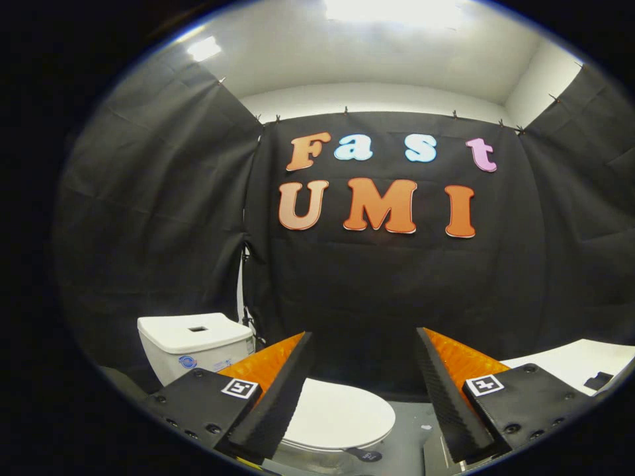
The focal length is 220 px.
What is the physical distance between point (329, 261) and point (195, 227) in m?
0.832

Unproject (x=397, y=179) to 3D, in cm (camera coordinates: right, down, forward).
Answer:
(44.1, -38.9, 113.0)

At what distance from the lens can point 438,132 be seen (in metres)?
1.104

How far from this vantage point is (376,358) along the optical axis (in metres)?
1.040

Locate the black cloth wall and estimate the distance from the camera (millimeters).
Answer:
(385,291), 1064 millimeters

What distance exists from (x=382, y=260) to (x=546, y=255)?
1.018 metres

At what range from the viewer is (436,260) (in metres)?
0.979

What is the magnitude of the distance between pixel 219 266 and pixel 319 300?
0.692 metres

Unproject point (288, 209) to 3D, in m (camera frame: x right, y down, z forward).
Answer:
(-0.198, -0.210, 1.408)

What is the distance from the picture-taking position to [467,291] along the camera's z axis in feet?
2.913

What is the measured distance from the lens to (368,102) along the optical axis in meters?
1.421

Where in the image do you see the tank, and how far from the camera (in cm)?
(196, 345), 42.3 cm

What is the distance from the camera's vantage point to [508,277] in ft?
2.625

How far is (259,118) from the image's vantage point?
1.789 m

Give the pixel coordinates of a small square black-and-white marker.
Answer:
(241, 387)

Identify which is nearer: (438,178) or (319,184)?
(438,178)

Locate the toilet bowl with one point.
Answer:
(313,449)

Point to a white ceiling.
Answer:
[385, 59]

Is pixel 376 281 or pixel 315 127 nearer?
pixel 376 281

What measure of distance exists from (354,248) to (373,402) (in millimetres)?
881

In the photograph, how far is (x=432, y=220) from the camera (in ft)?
3.345
